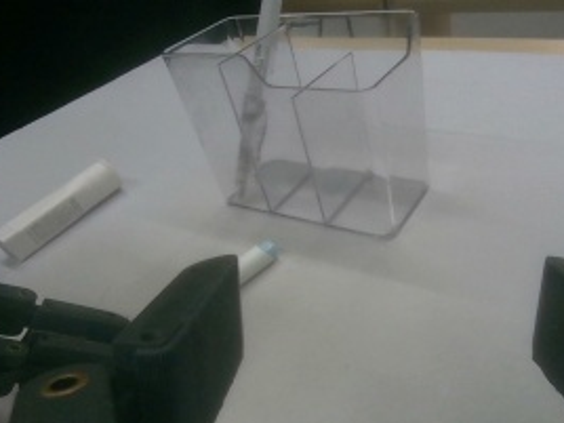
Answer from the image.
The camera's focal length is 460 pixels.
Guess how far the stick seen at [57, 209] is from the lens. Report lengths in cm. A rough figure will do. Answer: Maybe 31 centimeters.
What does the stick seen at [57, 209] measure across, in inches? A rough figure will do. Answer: I'd estimate 1 inch.
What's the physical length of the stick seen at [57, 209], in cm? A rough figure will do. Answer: It measures roughly 9 centimeters.
